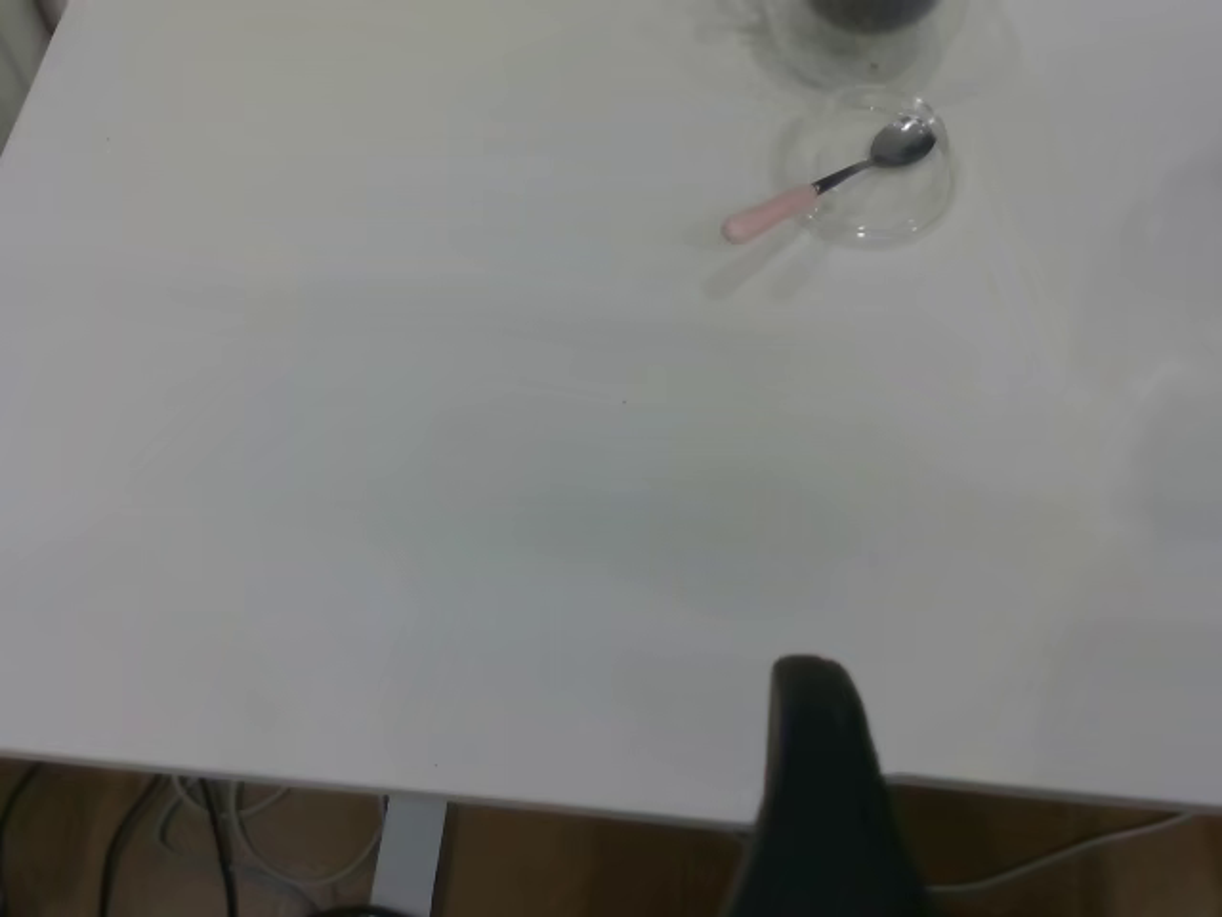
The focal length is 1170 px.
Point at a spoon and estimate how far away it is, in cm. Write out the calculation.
Position in the image: (905, 142)
Edges: (733, 241), (931, 126)
Span in pixels = √((931 - 733)² + (241 - 126)²) = 229 px
Real span ≈ 11.8 cm
Depth = focal length × real span / span in pixels = 1170 × 11.8 / 229 = 60.3 cm
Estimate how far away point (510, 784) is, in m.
0.457
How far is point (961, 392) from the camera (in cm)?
52.5
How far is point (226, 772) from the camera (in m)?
0.462
